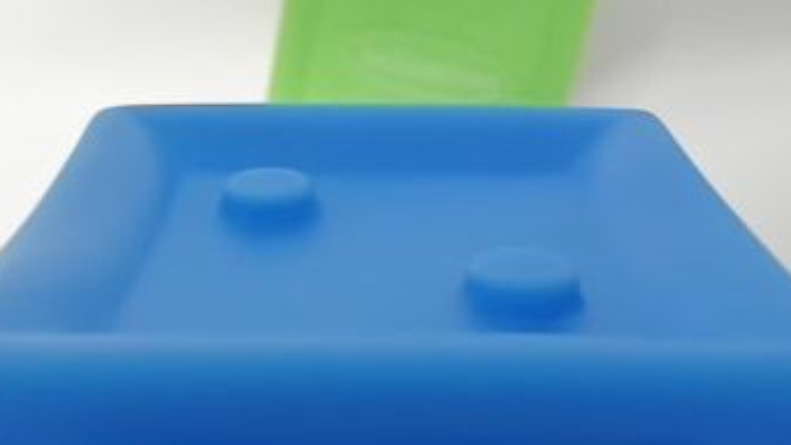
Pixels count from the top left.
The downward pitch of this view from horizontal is 69 deg.
